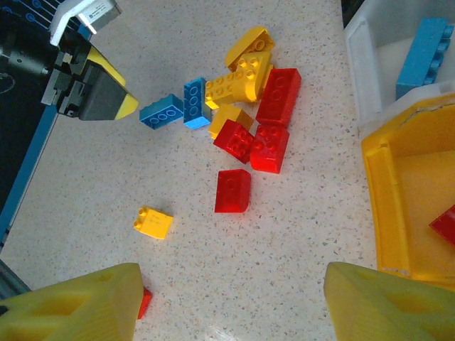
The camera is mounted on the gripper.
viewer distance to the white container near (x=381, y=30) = 26 centimeters
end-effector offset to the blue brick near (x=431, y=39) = right: 17 centimeters; up: 7 centimeters; forward: 19 centimeters
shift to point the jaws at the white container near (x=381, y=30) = right: 14 centimeters; up: 8 centimeters
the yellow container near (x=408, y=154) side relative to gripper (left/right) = right
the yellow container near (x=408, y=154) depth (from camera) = 23 centimeters
